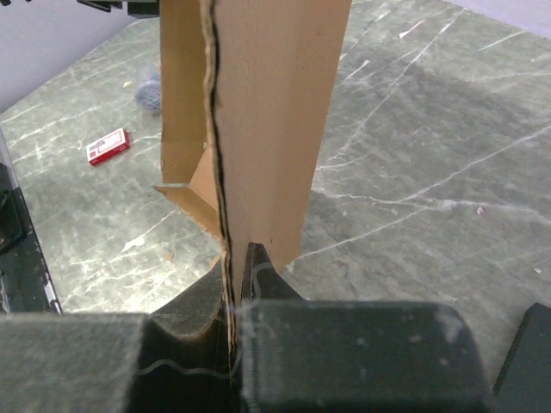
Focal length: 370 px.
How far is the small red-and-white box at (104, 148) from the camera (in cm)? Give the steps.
Physical size ≈ 7.3 cm
Opposite edges: (87, 157), (127, 137)
Apparent size = √((127 - 87)² + (157 - 137)²) = 45 px
Depth = focal length × physical size / apparent size = 370 × 7.3 / 45 = 60.0 cm
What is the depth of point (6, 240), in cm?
55.7
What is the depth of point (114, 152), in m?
0.593
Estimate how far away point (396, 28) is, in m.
0.564
